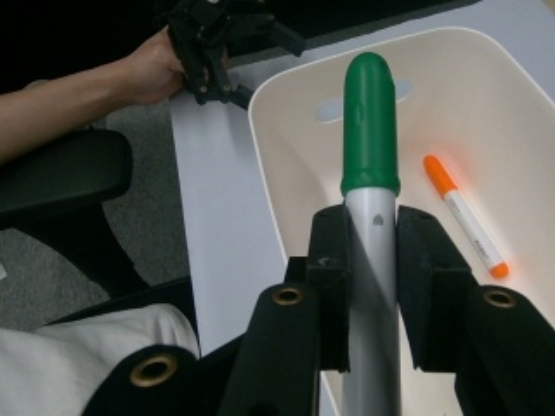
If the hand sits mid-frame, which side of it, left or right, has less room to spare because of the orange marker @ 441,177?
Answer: right
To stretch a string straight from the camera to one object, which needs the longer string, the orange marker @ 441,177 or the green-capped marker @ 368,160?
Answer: the orange marker
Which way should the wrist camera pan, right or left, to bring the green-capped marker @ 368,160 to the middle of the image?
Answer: right
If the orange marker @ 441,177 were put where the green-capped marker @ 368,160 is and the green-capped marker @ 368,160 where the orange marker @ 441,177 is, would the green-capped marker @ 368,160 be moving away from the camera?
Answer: yes
